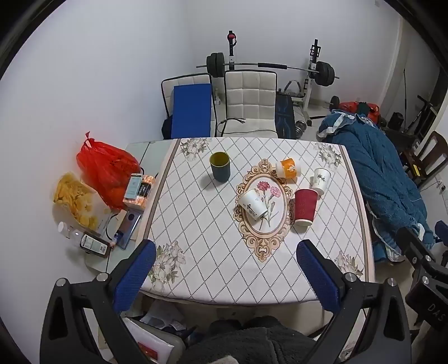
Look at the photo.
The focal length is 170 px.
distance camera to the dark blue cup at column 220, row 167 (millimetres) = 592
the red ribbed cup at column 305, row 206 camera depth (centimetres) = 52.8
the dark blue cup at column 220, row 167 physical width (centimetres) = 6.7
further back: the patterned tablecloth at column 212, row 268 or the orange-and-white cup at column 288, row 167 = orange-and-white cup
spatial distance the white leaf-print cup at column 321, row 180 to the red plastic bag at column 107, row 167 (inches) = 33.2
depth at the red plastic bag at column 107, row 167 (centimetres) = 57.6
